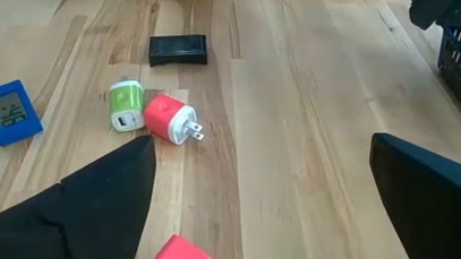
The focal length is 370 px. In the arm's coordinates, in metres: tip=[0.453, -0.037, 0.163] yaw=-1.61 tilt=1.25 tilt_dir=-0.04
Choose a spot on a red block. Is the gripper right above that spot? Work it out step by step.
Red block: at (165, 119)
Going straight down, the gripper lands: below the picture
Error right in the picture ≈ -0.067 m
Error up in the picture ≈ 0.142 m
Picture right, in the arm's axes = (cos(yaw), sin(yaw)) = (cos(-1.61), sin(-1.61)) = (-0.039, -0.999)
Picture up, in the arm's axes = (-sin(yaw), cos(yaw)) = (0.999, -0.039)
Move = error right * picture right + error up * picture up = -0.067 * (-0.039, -0.999) + 0.142 * (0.999, -0.039) = (0.144, 0.061) m
Target = tip + move = (0.453, -0.037) + (0.144, 0.061) = (0.597, 0.024) m
Length of the move = sqrt(0.144^2 + 0.061^2) = 0.156 m
Lined up (within 0.02 m)? 0.156 >= 0.02, so no
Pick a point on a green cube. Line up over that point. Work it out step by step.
Green cube: at (127, 103)
Going straight down, the gripper lands: below the picture
Error right in the picture ≈ -0.101 m
Error up in the picture ≈ 0.157 m
Picture right, in the arm's axes = (cos(yaw), sin(yaw)) = (cos(-1.61), sin(-1.61)) = (-0.039, -0.999)
Picture up, in the arm's axes = (-sin(yaw), cos(yaw)) = (0.999, -0.039)
Move = error right * picture right + error up * picture up = -0.101 * (-0.039, -0.999) + 0.157 * (0.999, -0.039) = (0.161, 0.095) m
Target = tip + move = (0.453, -0.037) + (0.161, 0.095) = (0.614, 0.058) m
Length of the move = sqrt(0.161^2 + 0.095^2) = 0.187 m
Already lined up (within 0.02 m)? 0.187 >= 0.02, so no
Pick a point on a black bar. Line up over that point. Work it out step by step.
Black bar: at (178, 49)
Going straight down, the gripper lands: below the picture
Error right in the picture ≈ -0.071 m
Error up in the picture ≈ 0.253 m
Picture right, in the arm's axes = (cos(yaw), sin(yaw)) = (cos(-1.61), sin(-1.61)) = (-0.039, -0.999)
Picture up, in the arm's axes = (-sin(yaw), cos(yaw)) = (0.999, -0.039)
Move = error right * picture right + error up * picture up = -0.071 * (-0.039, -0.999) + 0.253 * (0.999, -0.039) = (0.256, 0.061) m
Target = tip + move = (0.453, -0.037) + (0.256, 0.061) = (0.709, 0.024) m
Length of the move = sqrt(0.256^2 + 0.061^2) = 0.263 m
Already lined up (within 0.02 m)? 0.263 >= 0.02, so no
